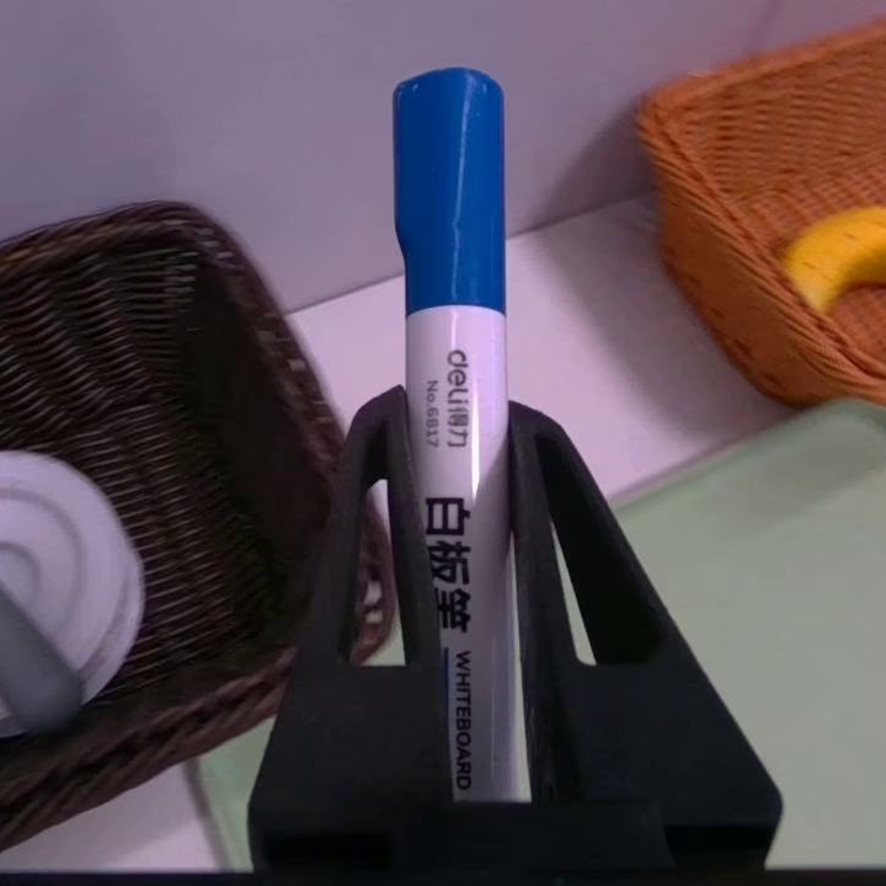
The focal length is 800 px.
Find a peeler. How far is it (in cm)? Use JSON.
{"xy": [33, 681], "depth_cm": 26.8}
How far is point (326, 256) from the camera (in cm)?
40.0
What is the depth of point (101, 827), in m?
0.308
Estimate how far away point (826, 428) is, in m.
0.411
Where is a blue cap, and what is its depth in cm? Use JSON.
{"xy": [449, 100], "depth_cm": 11.3}
